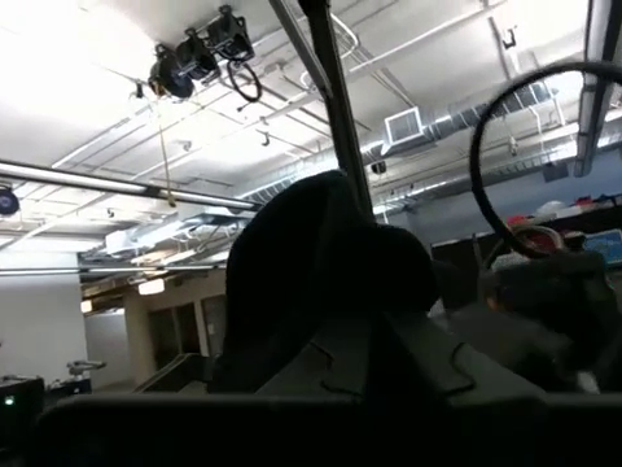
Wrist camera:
**What's the distance to point column 25, row 91 from the camera position? Tell me briefly.**
Point column 25, row 91 sits about 2.85 m away.

**What depth does the camera see point column 277, row 70 at? Tell me briefly.**
Point column 277, row 70 sits about 3.33 m away.

**distance from camera to point column 14, row 131? Tell me briefly.**
3.18 m, roughly.

**What distance is point column 139, row 48 from the camera at? Tell me briefly.**
2.77 m.

**Tell me the distance from the viewpoint to point column 134, row 324. Tell me briefly.**
Estimated at 5.22 m.

**How far away from the viewer does point column 167, row 140 sit? Tell me briefly.**
It's roughly 3.78 m from the lens.

**I want to know how far point column 594, row 293 is from the camera. Tell me briefly.**
Looks like 0.22 m.

